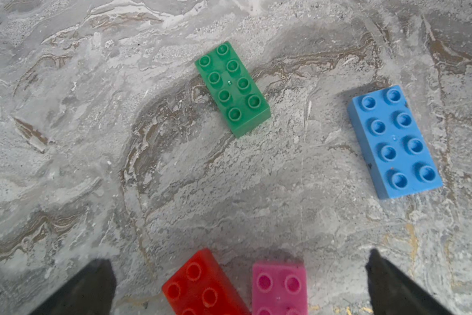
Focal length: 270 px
<question>Jaw opening for the green brick at column 239, row 99 in cm?</question>
<answer>3.1 centimeters</answer>
<question>The pink lego brick at column 279, row 292 and the green brick at column 239, row 99: which is further from the camera?</question>
<answer>The green brick</answer>
<question>What is the maximum extent of the green brick at column 239, row 99 in cm?</question>
<answer>6.7 centimeters</answer>
